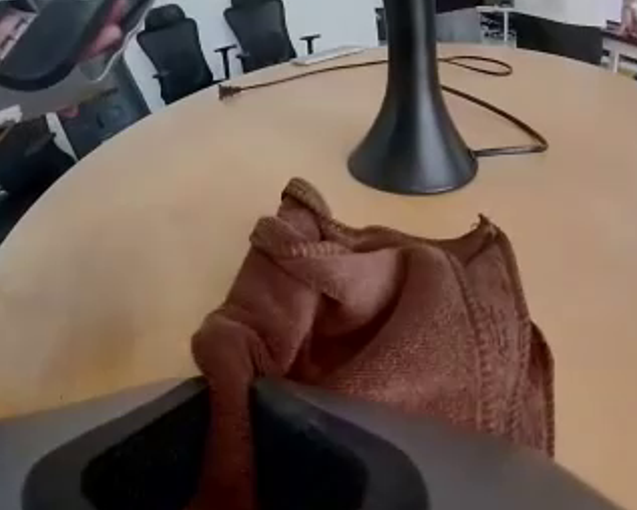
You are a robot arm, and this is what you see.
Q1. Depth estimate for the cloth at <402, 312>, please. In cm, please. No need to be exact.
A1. The camera sees the cloth at <402, 312> at a depth of 12cm.

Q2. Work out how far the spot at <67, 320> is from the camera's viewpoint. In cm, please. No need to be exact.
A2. The scene depth at the spot at <67, 320> is 14cm.

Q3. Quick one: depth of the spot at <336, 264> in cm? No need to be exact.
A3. Seen from the camera, the spot at <336, 264> lies at a depth of 12cm.

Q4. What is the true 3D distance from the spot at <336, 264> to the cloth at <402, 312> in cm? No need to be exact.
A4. In the real scene, the spot at <336, 264> and the cloth at <402, 312> are separated by 3cm, point to point.

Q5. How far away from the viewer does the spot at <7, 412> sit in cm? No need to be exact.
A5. The distance between the lens and the spot at <7, 412> is 10cm.

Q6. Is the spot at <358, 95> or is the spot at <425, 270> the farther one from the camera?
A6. When the spot at <358, 95> and the spot at <425, 270> are compared by camera distance, the farther is the spot at <358, 95>.

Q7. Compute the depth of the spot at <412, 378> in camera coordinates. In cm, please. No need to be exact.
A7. Measured from the camera, the spot at <412, 378> is 11cm away.

